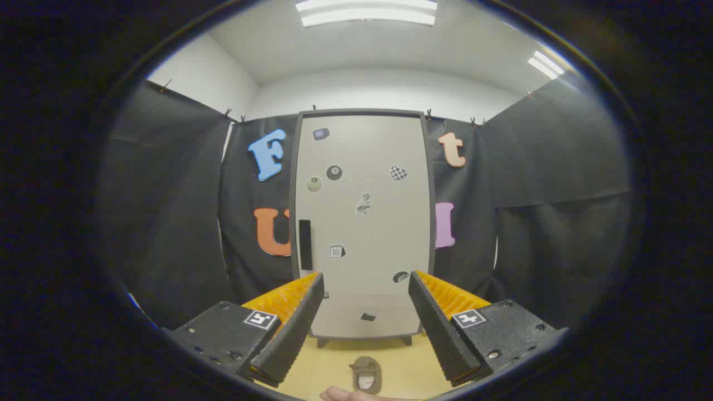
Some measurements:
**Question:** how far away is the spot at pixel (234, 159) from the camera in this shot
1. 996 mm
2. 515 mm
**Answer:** 1

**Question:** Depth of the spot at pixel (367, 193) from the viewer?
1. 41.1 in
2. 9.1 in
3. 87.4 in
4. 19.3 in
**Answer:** 4

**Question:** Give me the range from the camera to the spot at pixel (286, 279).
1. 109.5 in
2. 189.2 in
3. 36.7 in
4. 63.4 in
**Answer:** 3

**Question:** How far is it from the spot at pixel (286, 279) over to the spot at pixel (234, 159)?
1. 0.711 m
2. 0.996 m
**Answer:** 2

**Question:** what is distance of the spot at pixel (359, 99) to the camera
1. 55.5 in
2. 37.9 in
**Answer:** 1

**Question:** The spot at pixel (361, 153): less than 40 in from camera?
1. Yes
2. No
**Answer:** 1

